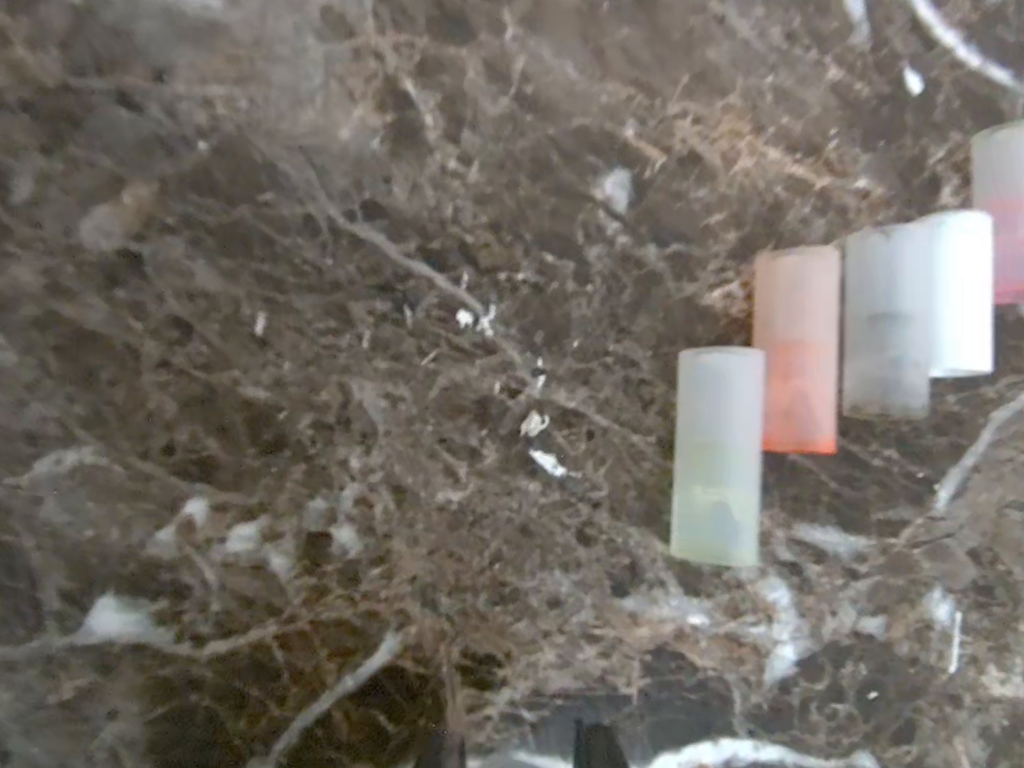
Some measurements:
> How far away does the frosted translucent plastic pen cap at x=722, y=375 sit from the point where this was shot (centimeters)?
11.7 centimetres.
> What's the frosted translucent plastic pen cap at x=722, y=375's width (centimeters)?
1.5 centimetres.
